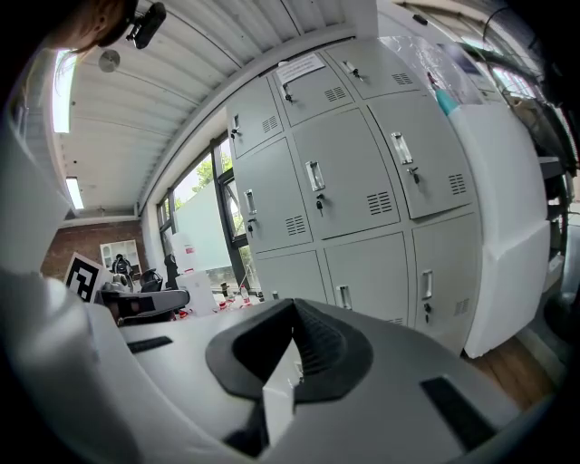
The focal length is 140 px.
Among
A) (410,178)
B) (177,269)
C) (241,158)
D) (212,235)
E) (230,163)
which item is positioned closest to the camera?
(410,178)

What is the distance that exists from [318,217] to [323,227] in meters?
0.034

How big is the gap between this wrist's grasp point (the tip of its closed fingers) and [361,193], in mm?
404

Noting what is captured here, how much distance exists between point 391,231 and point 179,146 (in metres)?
2.631

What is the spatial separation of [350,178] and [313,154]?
0.510 ft

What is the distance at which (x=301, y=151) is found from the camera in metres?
0.452

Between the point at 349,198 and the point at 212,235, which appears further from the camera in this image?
the point at 212,235

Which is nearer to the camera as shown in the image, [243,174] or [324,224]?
[324,224]

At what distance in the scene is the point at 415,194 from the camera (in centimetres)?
32.6

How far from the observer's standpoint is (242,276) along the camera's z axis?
161.2 cm

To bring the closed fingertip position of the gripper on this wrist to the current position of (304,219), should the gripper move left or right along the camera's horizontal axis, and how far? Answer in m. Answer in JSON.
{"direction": "right", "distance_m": 0.050}

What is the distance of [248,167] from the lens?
54.7 cm

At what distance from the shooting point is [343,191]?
16.33 inches

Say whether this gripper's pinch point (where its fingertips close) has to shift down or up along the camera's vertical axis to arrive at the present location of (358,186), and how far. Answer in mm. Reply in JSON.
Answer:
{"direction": "up", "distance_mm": 202}

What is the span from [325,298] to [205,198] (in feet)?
6.793

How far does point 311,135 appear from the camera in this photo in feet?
1.408

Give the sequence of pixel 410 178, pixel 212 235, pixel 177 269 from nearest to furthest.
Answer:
pixel 410 178 < pixel 177 269 < pixel 212 235

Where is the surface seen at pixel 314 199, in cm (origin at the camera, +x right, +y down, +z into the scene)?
(7.2, -11.4, 45.6)

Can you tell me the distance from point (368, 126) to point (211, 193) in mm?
1952

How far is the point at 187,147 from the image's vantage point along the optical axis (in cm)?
148.1

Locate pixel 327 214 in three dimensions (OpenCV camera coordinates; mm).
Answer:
(115, -63, 443)

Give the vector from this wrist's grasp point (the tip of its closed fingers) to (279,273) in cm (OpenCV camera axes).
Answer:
(-4.7, 10.9, 43.6)

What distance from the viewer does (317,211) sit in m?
0.456

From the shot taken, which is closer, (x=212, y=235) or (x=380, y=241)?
(x=380, y=241)

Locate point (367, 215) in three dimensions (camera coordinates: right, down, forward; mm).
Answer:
(232, -57, 394)

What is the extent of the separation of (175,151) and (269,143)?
2219 millimetres

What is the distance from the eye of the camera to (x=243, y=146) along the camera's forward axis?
1.799 feet
